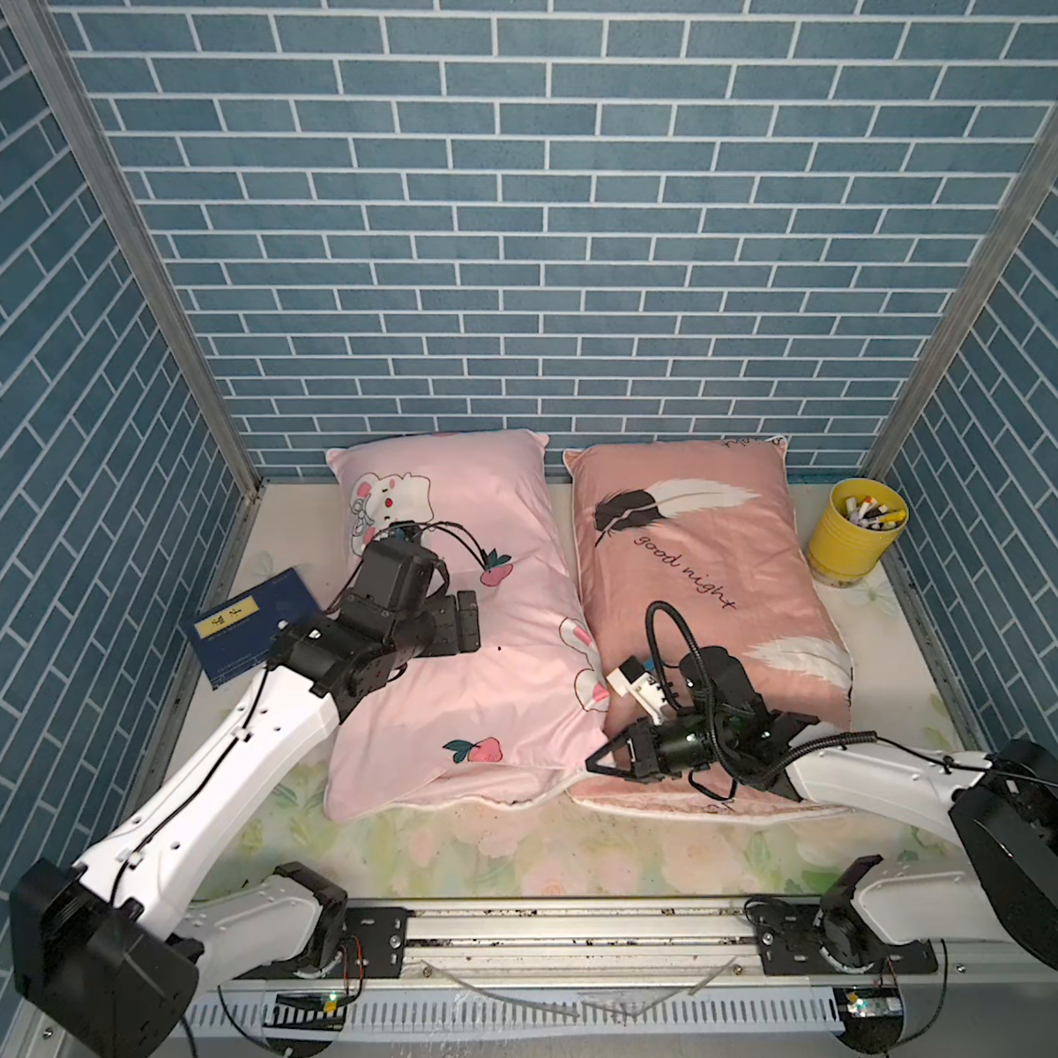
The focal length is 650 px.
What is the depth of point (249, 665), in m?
0.981
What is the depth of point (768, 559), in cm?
102.2
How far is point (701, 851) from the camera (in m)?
0.821
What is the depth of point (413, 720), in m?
0.820
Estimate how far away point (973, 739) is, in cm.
97.0
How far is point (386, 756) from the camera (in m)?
0.813
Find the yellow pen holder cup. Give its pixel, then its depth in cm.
(857, 524), 99.4 cm
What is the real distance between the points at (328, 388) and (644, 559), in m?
0.607
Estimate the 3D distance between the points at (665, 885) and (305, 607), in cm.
66.5
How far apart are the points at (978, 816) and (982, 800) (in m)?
0.017
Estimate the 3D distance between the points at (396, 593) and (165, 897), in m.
0.269
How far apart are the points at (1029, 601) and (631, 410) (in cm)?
64.4
